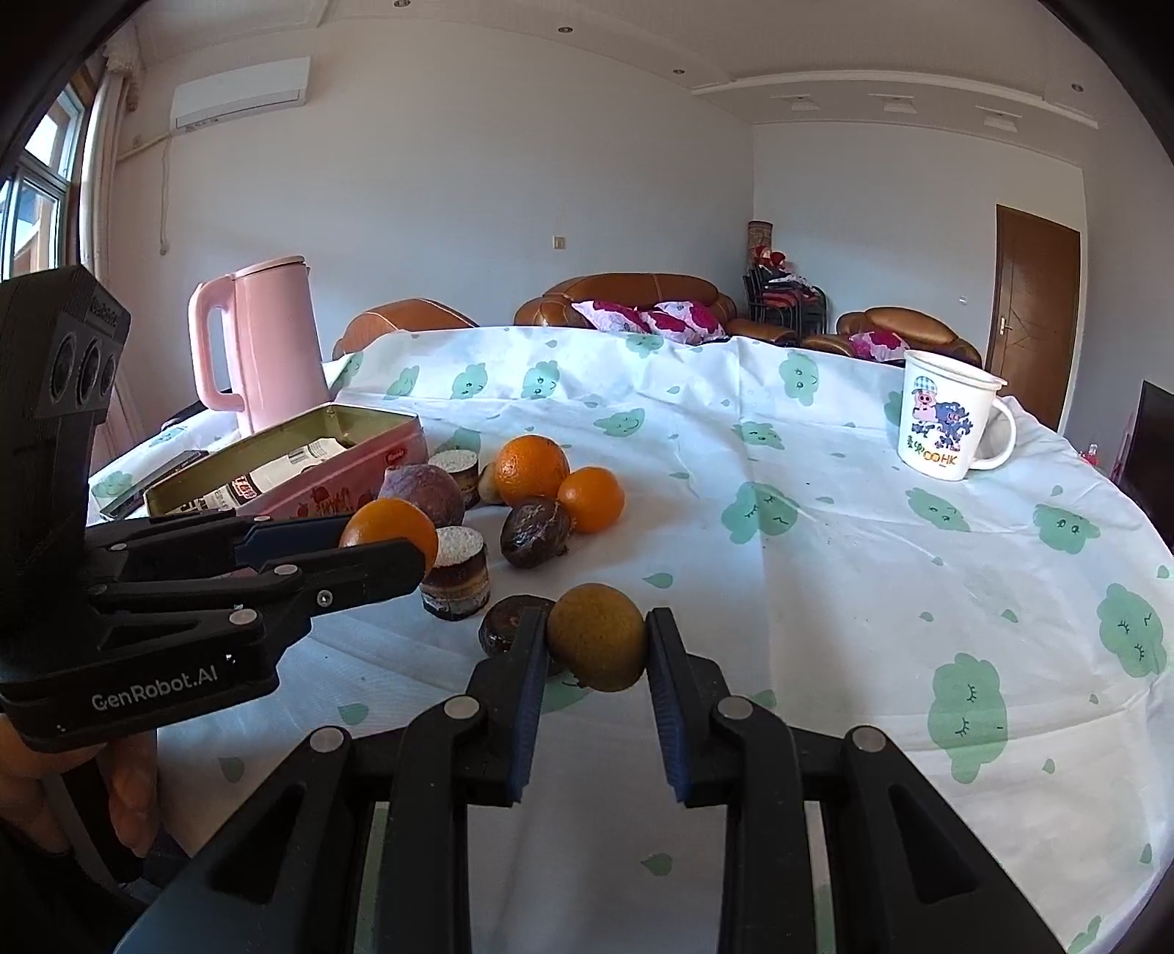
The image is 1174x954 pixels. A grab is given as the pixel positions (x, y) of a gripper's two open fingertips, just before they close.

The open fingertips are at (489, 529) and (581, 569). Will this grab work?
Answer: Yes

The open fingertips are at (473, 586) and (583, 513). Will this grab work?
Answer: No

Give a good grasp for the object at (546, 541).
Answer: [[486, 535], [595, 554]]

